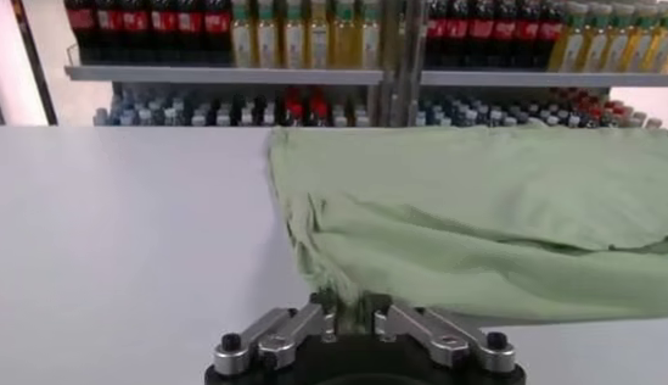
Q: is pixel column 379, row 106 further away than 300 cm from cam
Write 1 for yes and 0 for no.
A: 0
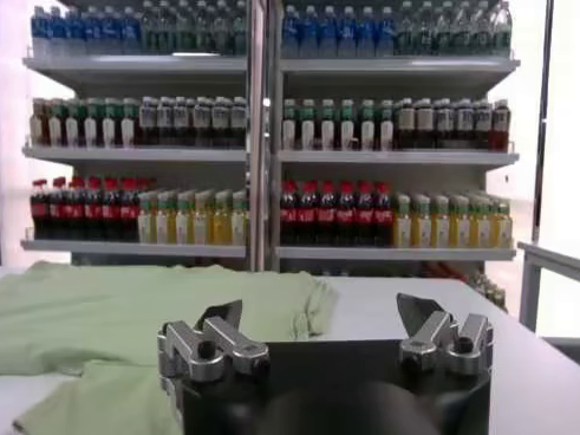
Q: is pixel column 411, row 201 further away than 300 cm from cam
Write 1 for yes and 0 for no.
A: 0
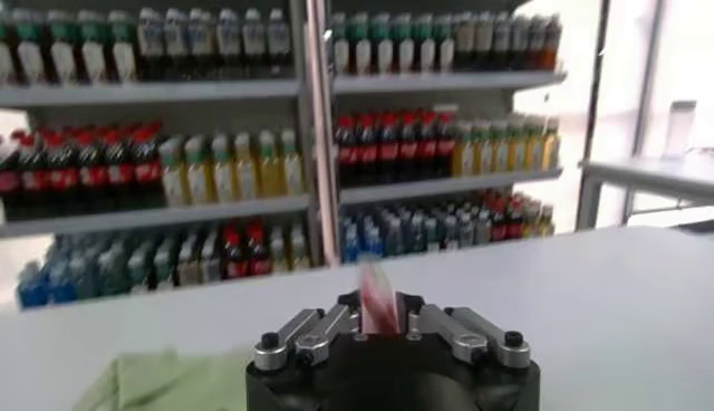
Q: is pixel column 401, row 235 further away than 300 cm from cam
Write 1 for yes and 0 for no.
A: 0
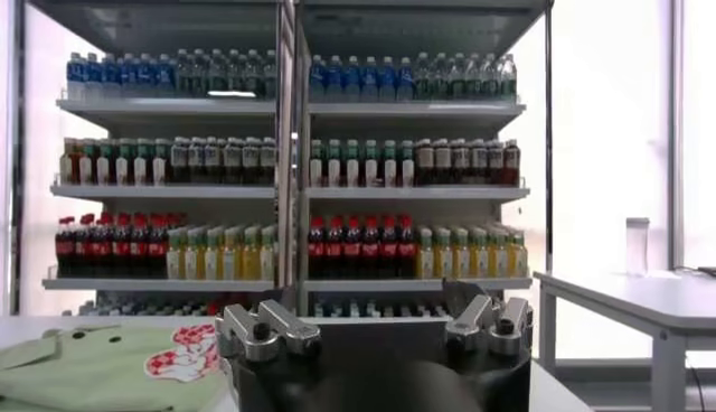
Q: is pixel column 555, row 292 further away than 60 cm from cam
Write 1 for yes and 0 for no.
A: 1
